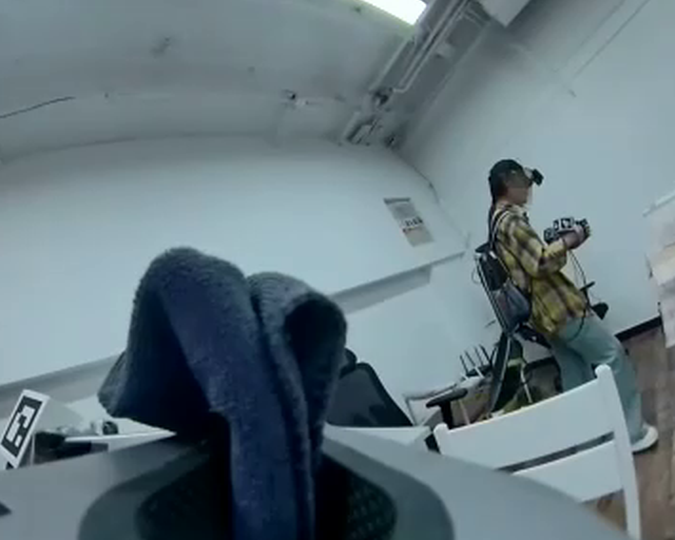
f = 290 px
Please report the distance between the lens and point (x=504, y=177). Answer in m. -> 1.397 m or so.
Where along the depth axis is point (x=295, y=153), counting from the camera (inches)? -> The camera is 96.6 in from point (x=295, y=153).
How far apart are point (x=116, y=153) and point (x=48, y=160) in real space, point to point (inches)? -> Around 19.4 in.
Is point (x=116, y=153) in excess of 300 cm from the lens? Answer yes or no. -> no
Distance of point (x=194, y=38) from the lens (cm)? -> It's about 149.9 cm away.
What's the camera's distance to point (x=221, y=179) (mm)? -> Looks like 1913 mm.
